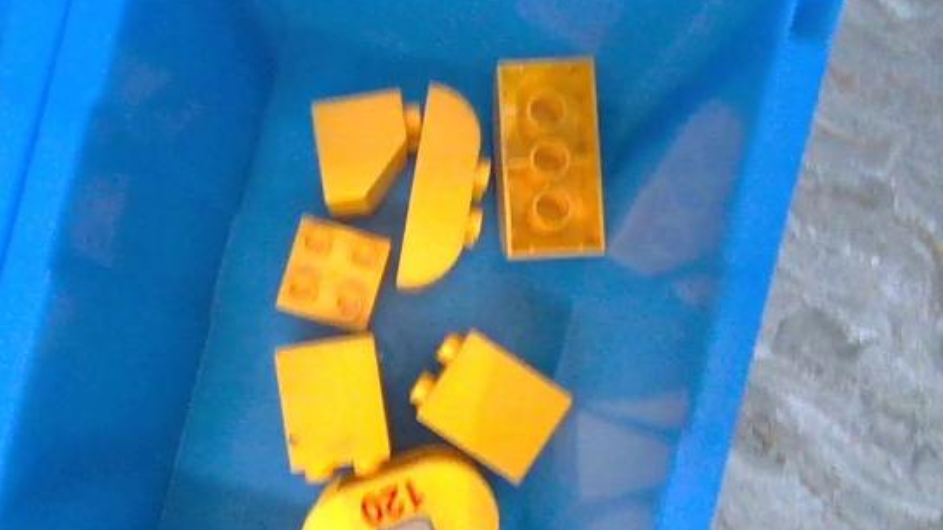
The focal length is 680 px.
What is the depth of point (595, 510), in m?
0.169
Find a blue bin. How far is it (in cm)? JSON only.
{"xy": [113, 449], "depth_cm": 19.2}
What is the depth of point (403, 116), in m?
0.213
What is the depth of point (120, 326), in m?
0.176
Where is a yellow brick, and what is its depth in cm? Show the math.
Pixel: (552, 196)
Endpoints: (543, 61), (553, 256)
Apparent size = sqrt((553 - 543)^2 + (256 - 61)^2) = 195 px
Actual size ≈ 6.5 cm
Depth = focal length * actual size / apparent size = 680 * 6.5 / 195 = 22.7 cm
